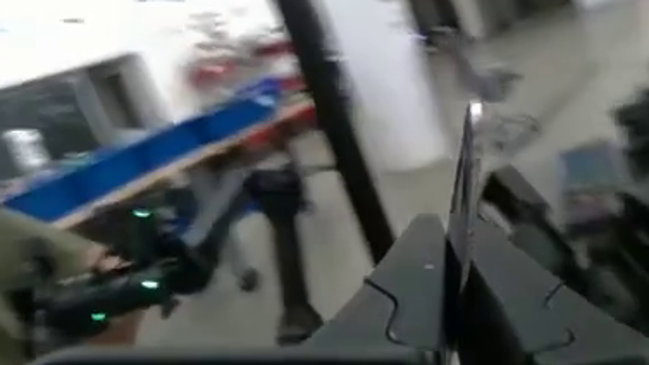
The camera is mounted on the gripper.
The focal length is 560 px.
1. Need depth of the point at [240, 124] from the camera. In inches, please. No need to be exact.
It's about 152 in away.
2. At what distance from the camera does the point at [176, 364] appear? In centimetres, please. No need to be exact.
About 4 cm from the camera.
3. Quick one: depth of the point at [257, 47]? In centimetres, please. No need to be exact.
That's 546 cm.
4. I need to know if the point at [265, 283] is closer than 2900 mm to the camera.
No
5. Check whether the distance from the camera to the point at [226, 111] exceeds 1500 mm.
Yes
